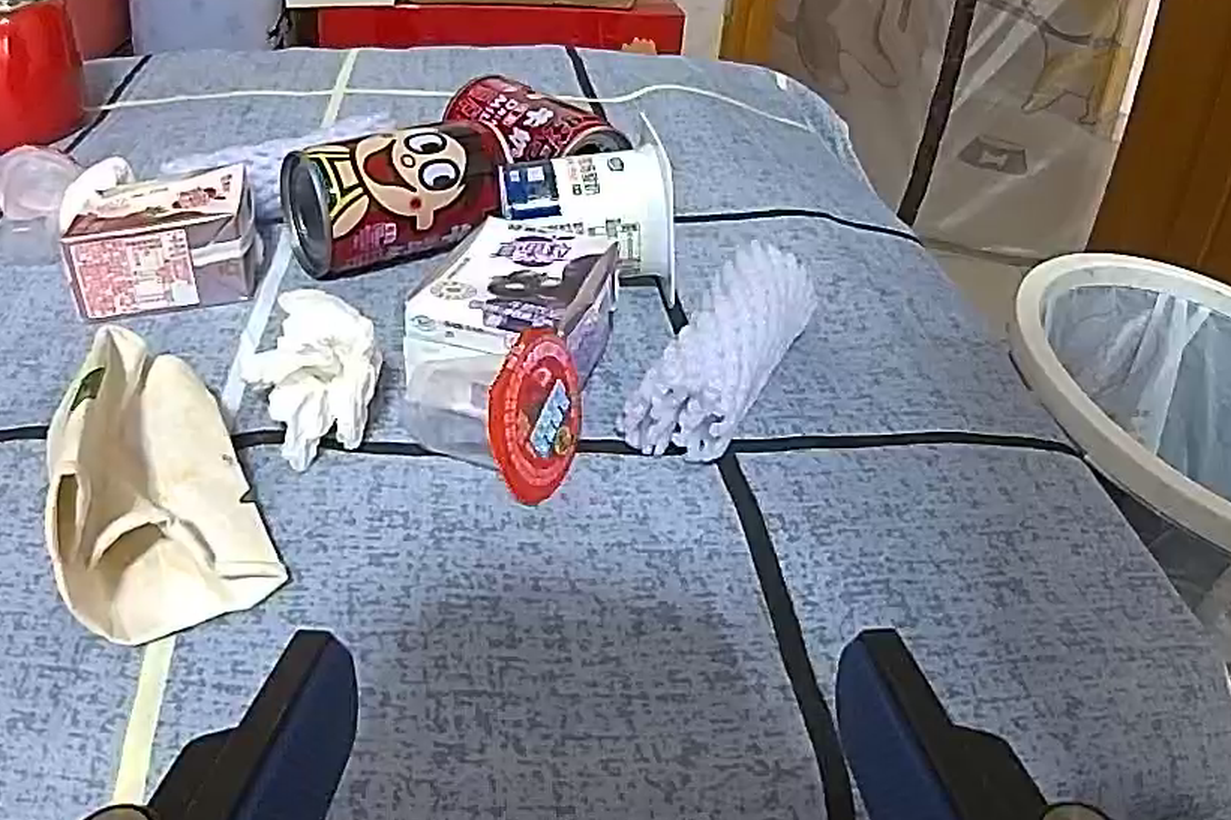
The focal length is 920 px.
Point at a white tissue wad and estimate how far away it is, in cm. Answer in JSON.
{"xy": [317, 375], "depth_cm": 25.8}
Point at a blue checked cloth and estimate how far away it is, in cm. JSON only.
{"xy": [495, 675], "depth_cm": 20.9}
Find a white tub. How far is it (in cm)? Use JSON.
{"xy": [597, 209], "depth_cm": 33.2}
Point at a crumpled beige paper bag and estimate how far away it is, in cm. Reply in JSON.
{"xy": [150, 492], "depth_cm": 22.6}
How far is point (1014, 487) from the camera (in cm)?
27.8
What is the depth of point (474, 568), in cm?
23.4
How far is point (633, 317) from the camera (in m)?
0.35
